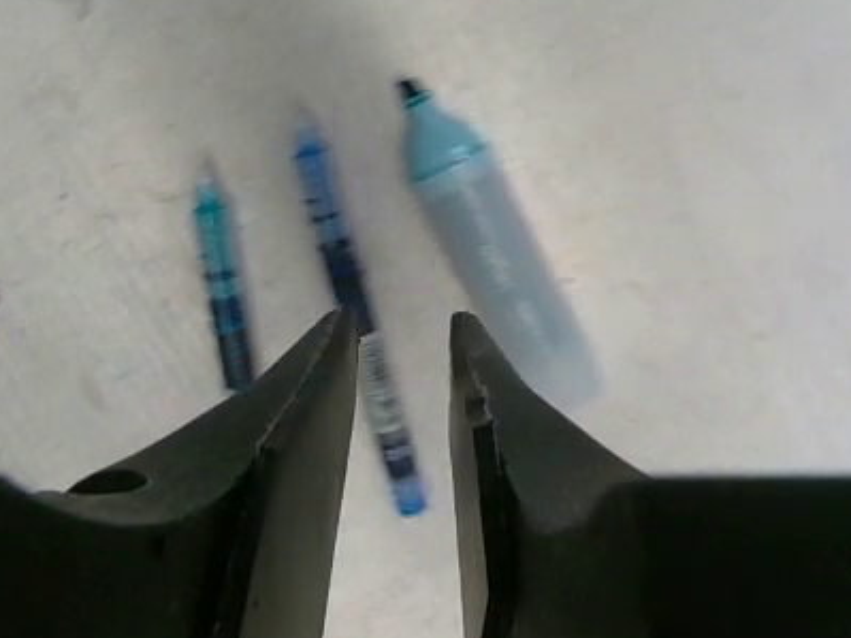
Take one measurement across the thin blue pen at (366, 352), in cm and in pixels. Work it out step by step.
True size ≈ 11.9 cm
Opposite edges: (300, 117), (413, 515)
Size in pixels = sqrt((413 - 300)^2 + (515 - 117)^2) = 414 px
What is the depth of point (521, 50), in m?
0.23
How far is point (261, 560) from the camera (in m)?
0.08
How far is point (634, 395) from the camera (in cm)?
25.1
